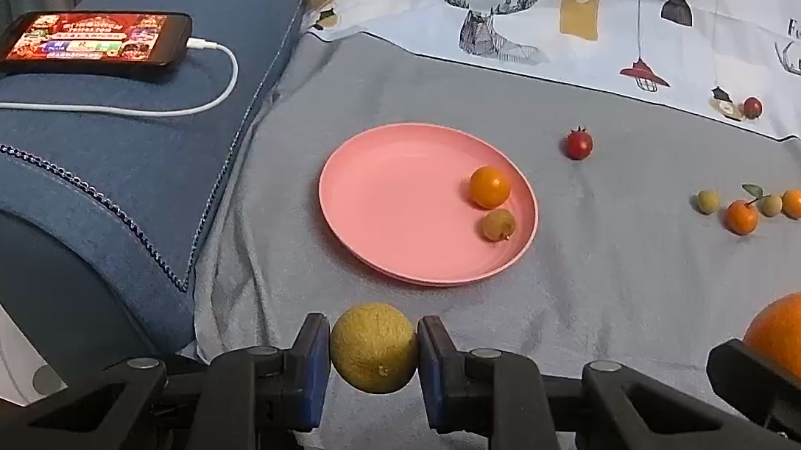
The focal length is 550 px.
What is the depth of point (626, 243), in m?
0.494
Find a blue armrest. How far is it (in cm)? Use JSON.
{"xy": [112, 175], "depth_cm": 31.7}
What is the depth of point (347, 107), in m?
0.593
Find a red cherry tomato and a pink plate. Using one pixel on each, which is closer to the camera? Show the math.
Red cherry tomato: at (577, 143), depth ≈ 58.0 cm
Pink plate: at (392, 204), depth ≈ 50.2 cm
Depths: 50.2 < 58.0
Answer: pink plate
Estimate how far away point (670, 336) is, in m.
0.418
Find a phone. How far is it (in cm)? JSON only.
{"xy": [90, 48], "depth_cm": 36.1}
